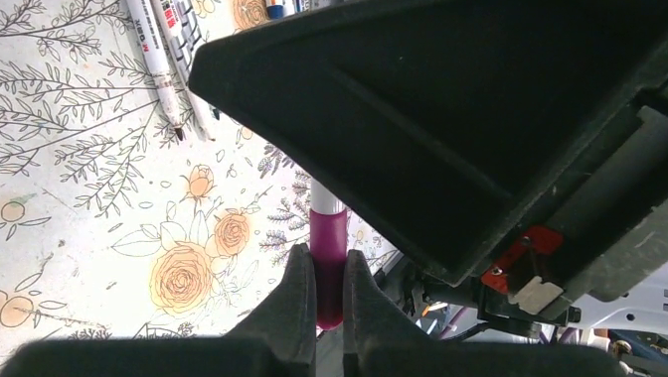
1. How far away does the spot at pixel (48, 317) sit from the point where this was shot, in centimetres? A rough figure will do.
Approx. 19 centimetres.
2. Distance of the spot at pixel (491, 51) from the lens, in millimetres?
Approx. 82 millimetres.
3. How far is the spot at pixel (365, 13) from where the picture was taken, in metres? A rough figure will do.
Approx. 0.09 metres.
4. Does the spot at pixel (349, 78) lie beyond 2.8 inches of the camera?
Yep.
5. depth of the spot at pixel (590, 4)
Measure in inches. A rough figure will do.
Approx. 3 inches.
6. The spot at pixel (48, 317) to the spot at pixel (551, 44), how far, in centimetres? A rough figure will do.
Approx. 21 centimetres.
